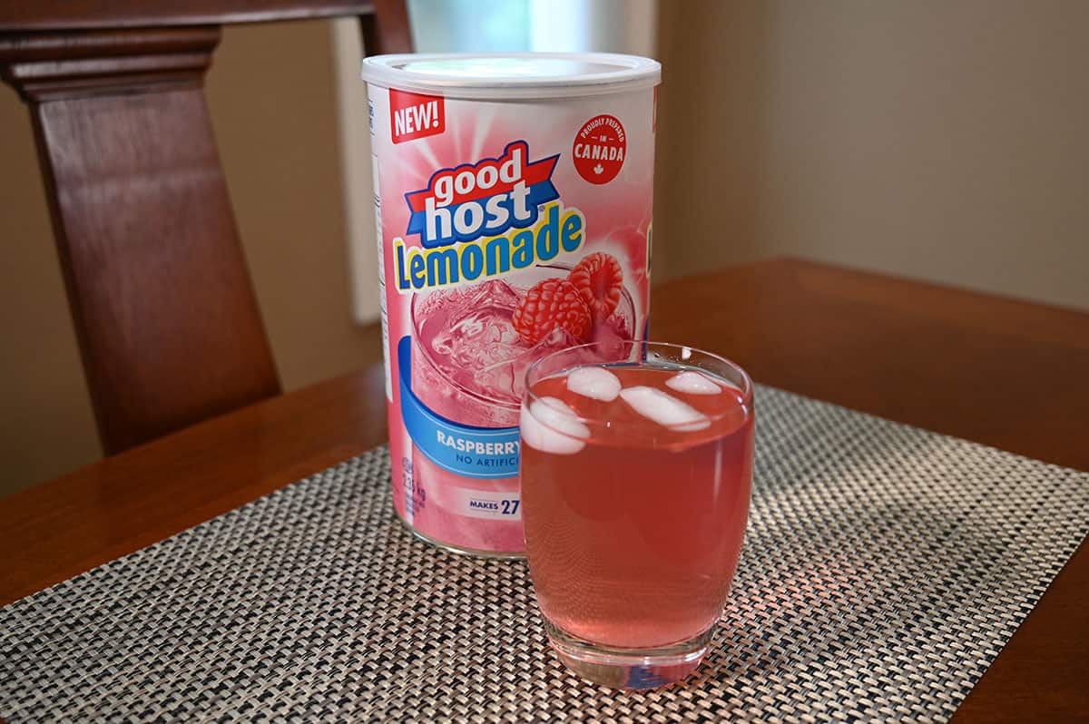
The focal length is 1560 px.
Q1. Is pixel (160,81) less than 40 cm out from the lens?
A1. No.

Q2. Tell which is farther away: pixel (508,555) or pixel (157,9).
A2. Pixel (157,9).

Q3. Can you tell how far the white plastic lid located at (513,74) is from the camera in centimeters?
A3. 61.0 cm.

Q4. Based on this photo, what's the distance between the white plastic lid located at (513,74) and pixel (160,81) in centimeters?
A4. 31.2 cm.

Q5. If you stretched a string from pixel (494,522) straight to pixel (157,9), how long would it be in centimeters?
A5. 35.8 cm.

